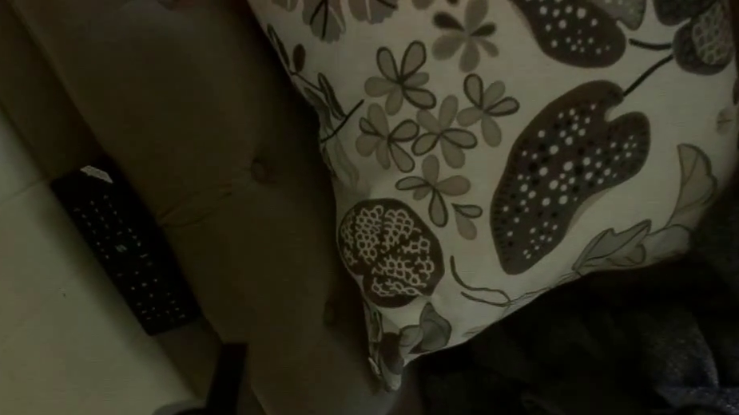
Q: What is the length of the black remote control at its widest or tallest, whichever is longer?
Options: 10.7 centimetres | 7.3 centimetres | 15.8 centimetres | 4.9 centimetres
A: 15.8 centimetres
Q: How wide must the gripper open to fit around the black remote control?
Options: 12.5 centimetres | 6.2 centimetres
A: 6.2 centimetres
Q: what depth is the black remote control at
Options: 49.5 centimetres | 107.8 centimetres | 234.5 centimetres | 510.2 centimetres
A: 49.5 centimetres
